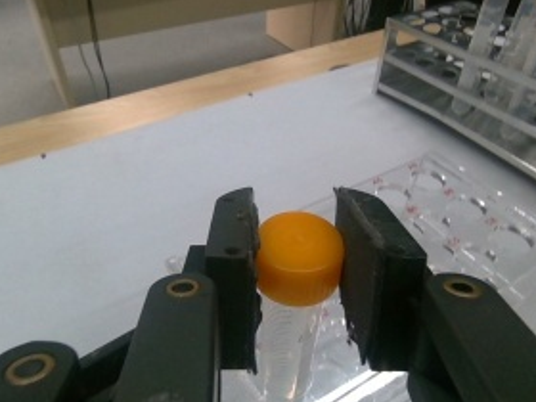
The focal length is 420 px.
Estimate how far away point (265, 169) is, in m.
0.33
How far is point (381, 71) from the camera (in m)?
0.40
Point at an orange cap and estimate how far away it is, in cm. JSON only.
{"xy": [299, 261], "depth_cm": 8.4}
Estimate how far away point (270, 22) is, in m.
2.22
